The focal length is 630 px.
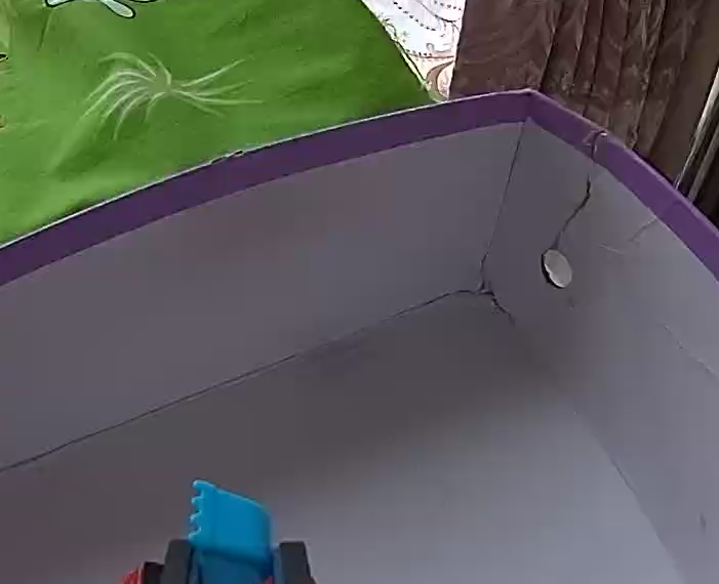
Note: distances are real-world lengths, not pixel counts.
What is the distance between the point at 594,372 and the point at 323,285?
0.124 meters

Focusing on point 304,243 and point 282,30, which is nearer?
point 304,243

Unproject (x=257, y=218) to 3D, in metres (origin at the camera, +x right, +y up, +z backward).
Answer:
(-0.034, 0.026, -0.215)

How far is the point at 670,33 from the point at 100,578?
3.560 feet

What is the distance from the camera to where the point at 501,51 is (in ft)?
2.958

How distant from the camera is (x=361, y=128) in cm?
21.3

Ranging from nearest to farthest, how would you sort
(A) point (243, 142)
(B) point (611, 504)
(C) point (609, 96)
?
(A) point (243, 142) → (B) point (611, 504) → (C) point (609, 96)

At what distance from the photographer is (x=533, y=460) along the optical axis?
0.259 metres

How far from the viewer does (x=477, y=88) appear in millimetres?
959

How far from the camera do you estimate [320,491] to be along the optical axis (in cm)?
24.4

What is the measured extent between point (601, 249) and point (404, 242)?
0.082 m

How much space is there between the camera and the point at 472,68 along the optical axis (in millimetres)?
923

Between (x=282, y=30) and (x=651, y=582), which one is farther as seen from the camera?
(x=282, y=30)

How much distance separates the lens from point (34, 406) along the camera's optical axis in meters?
0.219

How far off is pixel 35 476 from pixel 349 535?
0.137 meters

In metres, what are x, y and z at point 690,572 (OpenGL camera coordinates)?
(0.146, -0.109, -0.222)

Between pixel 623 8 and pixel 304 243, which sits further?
pixel 623 8

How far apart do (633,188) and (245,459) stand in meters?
0.187

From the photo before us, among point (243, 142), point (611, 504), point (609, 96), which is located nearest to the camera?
point (243, 142)

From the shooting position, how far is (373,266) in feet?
0.876

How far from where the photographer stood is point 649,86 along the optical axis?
981 millimetres

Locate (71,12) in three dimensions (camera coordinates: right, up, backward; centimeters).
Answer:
(-12.8, 13.8, -25.7)

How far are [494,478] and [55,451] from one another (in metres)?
0.190
